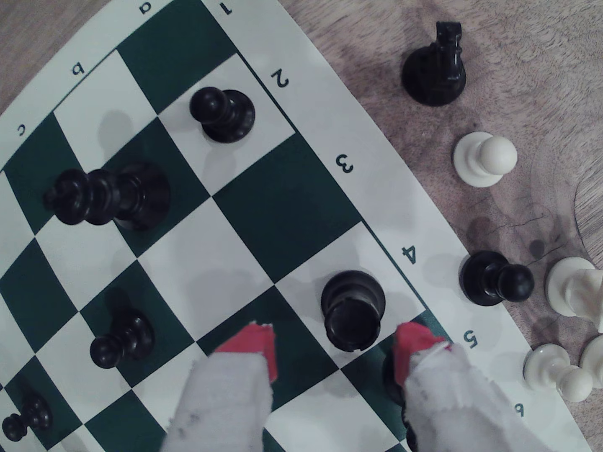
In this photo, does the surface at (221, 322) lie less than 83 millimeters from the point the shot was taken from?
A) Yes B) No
B
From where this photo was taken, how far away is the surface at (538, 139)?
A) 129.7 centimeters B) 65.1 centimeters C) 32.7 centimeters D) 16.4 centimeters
D
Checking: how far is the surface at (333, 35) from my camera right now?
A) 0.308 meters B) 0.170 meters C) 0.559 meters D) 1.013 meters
B
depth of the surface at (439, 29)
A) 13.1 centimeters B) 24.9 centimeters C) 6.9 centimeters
A
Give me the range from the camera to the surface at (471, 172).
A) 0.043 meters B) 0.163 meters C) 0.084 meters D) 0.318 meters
B
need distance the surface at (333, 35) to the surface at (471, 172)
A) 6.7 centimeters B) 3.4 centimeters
A
